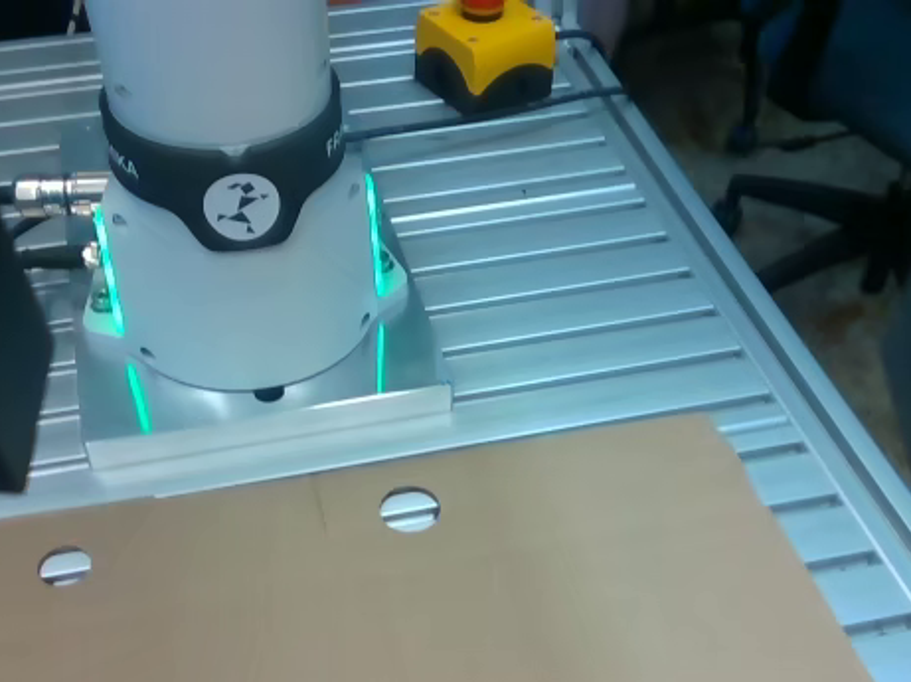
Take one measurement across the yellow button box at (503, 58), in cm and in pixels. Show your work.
Physical span ≈ 10.5 cm
Edges: (415, 58), (554, 58)
Apparent span = 554 − 415 = 139 px
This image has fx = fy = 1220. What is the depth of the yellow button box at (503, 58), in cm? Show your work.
Distance = focal length × physical span / apparent span = 1220 × 10.5 / 139 = 92.2 cm
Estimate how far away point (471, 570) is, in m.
0.60
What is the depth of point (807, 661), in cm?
56.8
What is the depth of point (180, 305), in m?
0.61
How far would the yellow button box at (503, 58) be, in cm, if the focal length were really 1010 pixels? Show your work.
Distance = focal length × physical span / apparent span = 1010 × 10.5 / 139 = 76.3 cm
